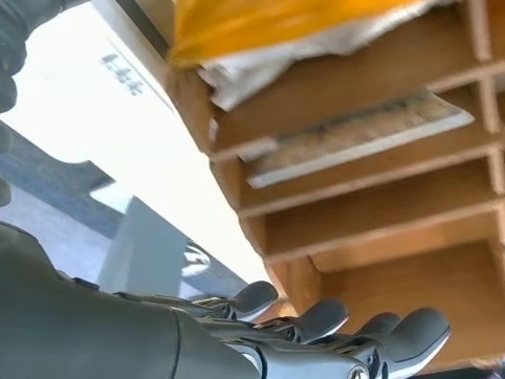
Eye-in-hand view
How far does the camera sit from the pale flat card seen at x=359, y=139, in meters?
The depth is 0.16 m.
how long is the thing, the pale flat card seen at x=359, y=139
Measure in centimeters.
It measures roughly 8 cm.
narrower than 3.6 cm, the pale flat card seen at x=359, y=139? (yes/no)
yes
